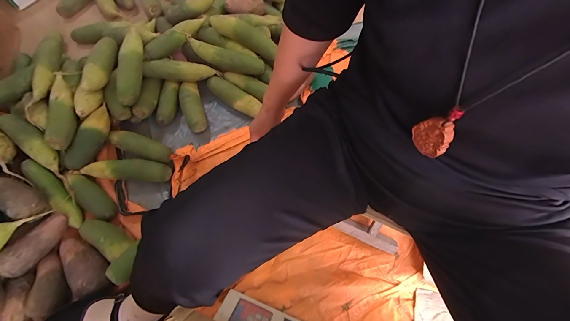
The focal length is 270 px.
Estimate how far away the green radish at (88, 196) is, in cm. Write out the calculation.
Endpoints: (68, 173), (111, 218)
Physical size ≈ 15.1 cm
Size in the image = √((111 − 68)² + (218 − 173)²) = 62 px
Depth = focal length × physical size / size in the image = 270 × 15.1 / 62 = 65.8 cm
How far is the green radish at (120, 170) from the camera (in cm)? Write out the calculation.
Endpoints: (79, 169), (171, 175)
Physical size ≈ 23.7 cm
Size in the image = √((171 − 79)² + (175 − 169)²) = 92 px
Depth = focal length × physical size / size in the image = 270 × 23.7 / 92 = 69.6 cm
